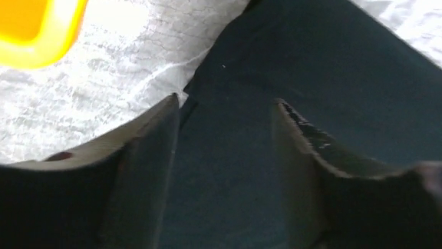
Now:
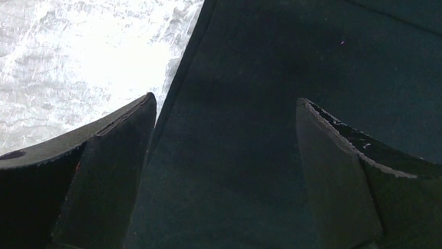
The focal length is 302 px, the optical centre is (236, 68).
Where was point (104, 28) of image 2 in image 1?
[47, 139]
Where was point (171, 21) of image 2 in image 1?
hidden
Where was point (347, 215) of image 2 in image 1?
on the gripper
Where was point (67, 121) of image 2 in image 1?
hidden
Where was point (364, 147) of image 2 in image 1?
on the gripper
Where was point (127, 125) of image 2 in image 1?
on the gripper
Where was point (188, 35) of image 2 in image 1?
hidden
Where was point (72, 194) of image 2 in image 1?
on the gripper
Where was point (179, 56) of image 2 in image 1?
hidden
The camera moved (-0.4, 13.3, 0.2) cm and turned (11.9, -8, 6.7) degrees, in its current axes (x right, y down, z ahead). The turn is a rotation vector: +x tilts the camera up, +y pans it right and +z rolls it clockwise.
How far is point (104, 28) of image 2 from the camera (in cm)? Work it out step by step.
Same point in image 1: (47, 139)
Lens distortion: small
Without the rotation = (47, 139) rotated by (-11.9, 8, -6.7) degrees = (102, 221)
Parallax in y = 221 - 28 = 193 px
Pixels from centre = 221 - 68 = 153 px
Depth = (focal length · move down - pixels from centre · move ahead) / parallax = (302 · 13.3 - 153 · 0.2) / 193 = (4016.6 - 30.6) / 193 = 3986 / 193 = 20.7 cm
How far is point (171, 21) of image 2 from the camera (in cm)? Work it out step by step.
Same point in image 1: hidden, so can't triangulate
Estimated depth ≈ 20.6 cm
